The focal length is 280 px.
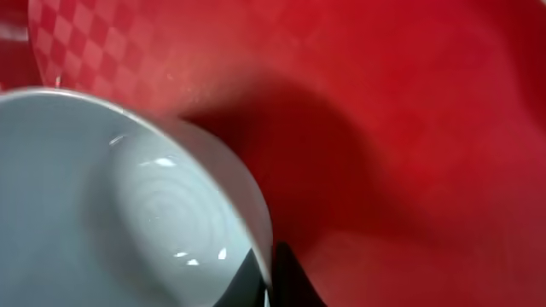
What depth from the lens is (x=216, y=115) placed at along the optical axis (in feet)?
0.388

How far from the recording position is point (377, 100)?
9.2 cm

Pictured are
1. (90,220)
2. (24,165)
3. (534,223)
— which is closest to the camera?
(534,223)

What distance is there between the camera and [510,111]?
7.9 cm

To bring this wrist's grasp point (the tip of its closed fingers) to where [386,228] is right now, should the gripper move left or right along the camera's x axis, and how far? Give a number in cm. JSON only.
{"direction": "right", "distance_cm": 4.2}

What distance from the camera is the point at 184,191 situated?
0.125m

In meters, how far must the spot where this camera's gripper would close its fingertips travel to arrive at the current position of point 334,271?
0.032

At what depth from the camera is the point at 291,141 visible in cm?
10.7

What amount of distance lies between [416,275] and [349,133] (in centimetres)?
5.6

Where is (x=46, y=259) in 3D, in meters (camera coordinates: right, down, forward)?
(-0.095, 0.046, 0.117)

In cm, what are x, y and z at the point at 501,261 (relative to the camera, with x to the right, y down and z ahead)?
(7.3, 3.4, 8.7)

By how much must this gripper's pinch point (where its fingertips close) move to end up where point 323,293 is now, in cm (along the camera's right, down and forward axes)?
(2.2, 2.3, 1.9)

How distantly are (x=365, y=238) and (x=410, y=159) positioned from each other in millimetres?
33

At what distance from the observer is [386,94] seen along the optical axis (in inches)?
3.58

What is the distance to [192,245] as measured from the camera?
130mm

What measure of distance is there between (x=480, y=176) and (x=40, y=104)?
14.3cm

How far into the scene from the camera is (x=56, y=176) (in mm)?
116

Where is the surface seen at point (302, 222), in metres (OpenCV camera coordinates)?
(0.013, 0.028, 0.111)

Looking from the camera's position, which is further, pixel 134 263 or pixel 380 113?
pixel 134 263

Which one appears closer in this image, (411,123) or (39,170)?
(411,123)

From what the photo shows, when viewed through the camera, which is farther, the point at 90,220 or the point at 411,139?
the point at 90,220

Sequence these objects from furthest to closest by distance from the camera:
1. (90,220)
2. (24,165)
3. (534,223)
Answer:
(90,220), (24,165), (534,223)

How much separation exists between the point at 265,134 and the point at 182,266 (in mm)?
78

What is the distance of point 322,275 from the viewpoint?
11.2cm

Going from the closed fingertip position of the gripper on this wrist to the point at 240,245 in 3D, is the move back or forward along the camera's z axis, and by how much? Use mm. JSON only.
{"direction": "forward", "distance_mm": 28}

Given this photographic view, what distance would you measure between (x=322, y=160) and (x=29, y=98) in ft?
0.325
